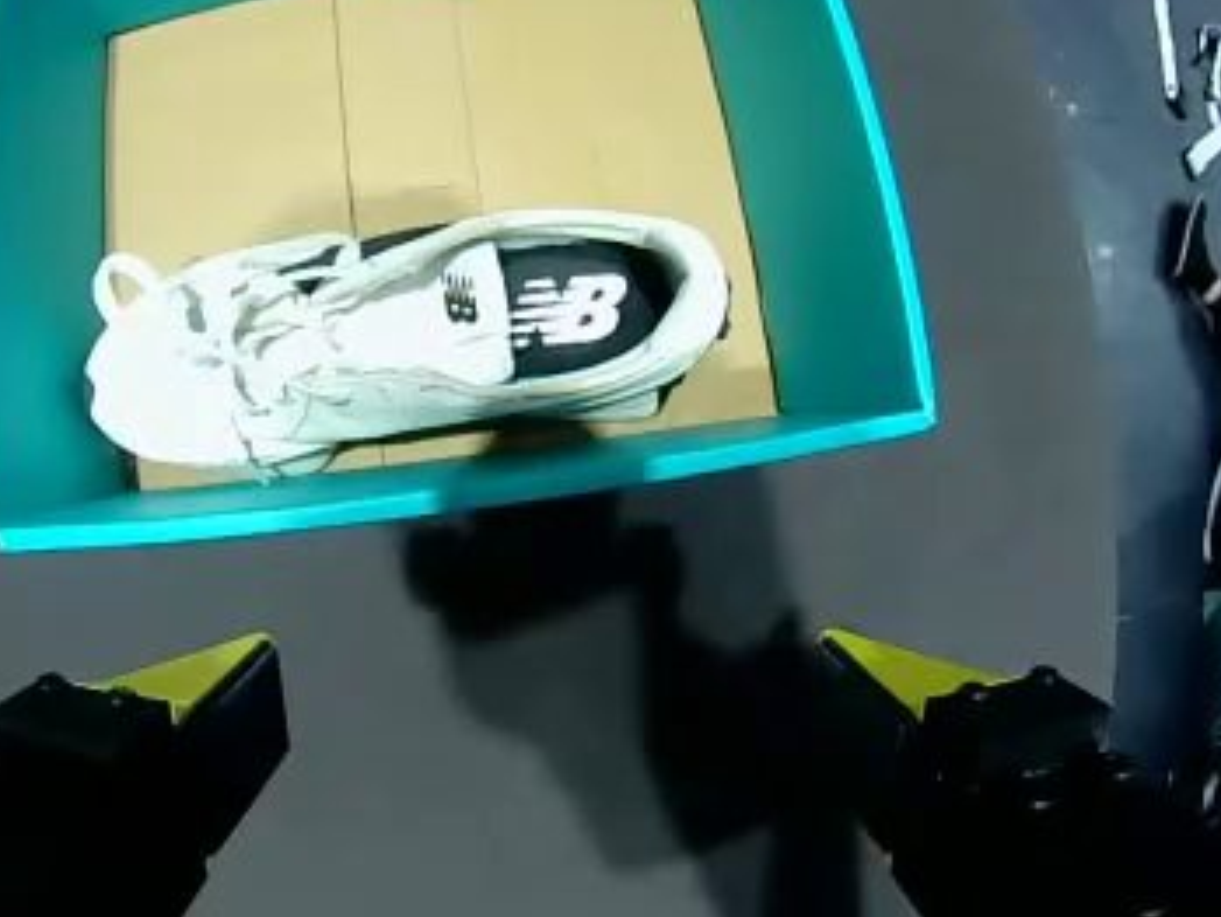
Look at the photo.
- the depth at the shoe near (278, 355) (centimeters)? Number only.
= 27.7
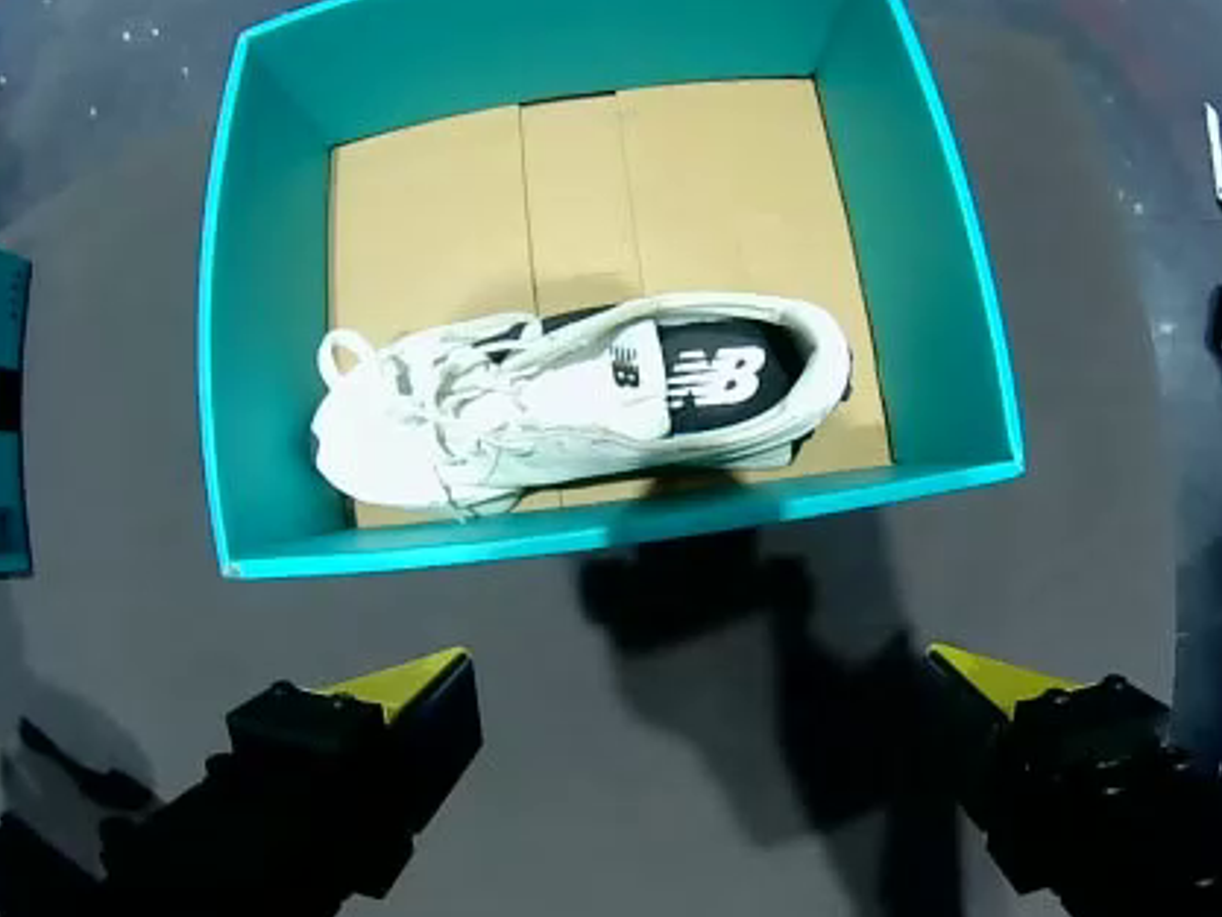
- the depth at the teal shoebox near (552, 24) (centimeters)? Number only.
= 30.1
